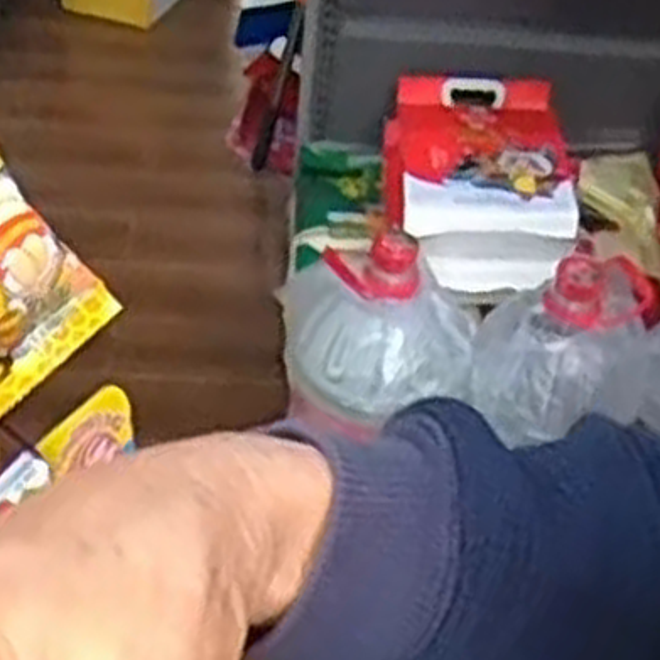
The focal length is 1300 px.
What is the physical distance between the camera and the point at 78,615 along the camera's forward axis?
0.23 metres

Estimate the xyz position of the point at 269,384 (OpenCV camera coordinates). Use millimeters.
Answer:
(-87, 77, 1846)

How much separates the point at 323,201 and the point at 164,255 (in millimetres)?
366

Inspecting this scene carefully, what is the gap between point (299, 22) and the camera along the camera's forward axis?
208.1 cm

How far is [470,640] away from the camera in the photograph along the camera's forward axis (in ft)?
0.99

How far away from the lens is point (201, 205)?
2.31 m

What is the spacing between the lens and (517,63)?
1970 millimetres

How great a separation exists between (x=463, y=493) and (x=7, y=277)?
0.20 metres

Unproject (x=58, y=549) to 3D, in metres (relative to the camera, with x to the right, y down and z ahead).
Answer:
(-0.049, 0.040, 0.232)

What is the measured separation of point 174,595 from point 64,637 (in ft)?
0.08

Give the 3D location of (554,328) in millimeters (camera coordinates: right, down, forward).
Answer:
(274, -2, 1594)

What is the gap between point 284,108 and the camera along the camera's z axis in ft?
7.61

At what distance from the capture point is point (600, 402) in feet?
5.21

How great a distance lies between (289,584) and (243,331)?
1.72 meters

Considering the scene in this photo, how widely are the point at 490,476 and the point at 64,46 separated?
8.128 ft

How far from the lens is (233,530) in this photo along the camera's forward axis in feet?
0.84

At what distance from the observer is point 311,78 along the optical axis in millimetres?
2032

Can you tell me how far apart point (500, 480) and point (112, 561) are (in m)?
0.10
